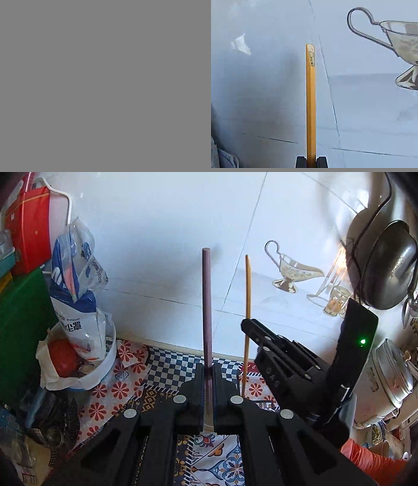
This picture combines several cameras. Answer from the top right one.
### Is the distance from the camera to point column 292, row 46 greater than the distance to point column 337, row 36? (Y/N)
Y

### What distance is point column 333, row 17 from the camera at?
16.9 centimeters

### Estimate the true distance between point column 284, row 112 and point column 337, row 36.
12.7 centimeters

